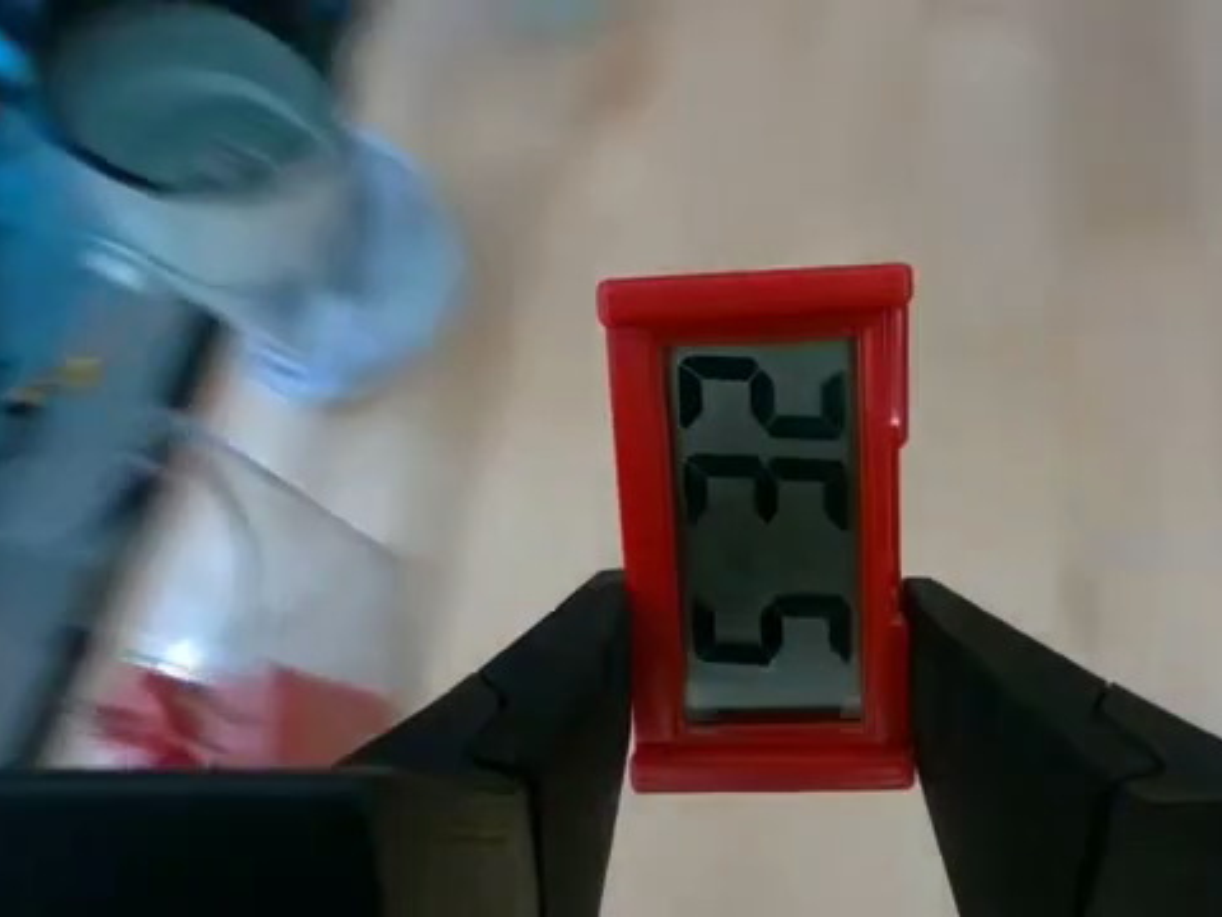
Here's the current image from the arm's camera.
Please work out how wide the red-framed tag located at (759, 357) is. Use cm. 3.2
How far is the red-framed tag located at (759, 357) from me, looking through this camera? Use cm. 9.3
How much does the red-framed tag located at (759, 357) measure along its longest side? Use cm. 5.8
